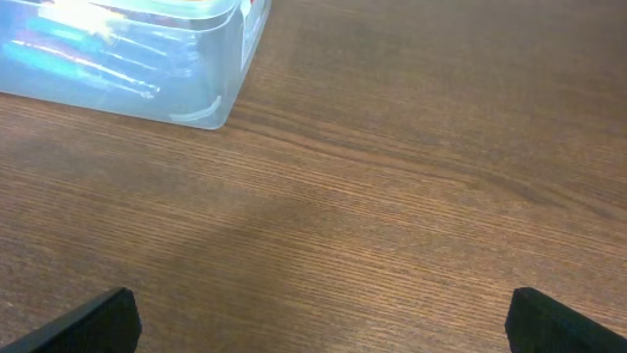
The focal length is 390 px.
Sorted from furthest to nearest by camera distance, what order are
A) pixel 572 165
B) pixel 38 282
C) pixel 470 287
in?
pixel 572 165 > pixel 470 287 > pixel 38 282

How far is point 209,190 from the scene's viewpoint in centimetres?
23.7

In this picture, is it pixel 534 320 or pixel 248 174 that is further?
pixel 248 174

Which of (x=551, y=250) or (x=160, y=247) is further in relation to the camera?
(x=551, y=250)

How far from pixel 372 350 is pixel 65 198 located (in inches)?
7.44

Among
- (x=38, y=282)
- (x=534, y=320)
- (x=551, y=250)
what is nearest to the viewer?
(x=534, y=320)

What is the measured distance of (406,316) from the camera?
0.209 metres

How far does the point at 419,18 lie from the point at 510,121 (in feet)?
0.467

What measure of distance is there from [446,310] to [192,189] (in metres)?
0.162

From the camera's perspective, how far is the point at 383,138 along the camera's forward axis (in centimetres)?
28.0

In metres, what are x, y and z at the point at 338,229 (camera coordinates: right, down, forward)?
(0.015, 0.031, 0.233)

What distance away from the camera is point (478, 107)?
312 millimetres

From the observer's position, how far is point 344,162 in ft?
0.861

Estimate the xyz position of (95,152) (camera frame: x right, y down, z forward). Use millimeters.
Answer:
(-136, -15, 242)

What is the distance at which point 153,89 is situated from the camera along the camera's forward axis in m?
0.238

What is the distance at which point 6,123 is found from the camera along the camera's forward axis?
246mm

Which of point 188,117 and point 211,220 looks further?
point 188,117

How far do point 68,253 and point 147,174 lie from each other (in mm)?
60

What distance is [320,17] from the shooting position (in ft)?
1.172

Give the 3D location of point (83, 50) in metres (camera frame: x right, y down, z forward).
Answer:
(-0.132, -0.072, 0.221)

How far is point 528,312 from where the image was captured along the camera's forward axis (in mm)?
86

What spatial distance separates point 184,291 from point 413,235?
0.134 m

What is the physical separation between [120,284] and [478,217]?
8.41 inches
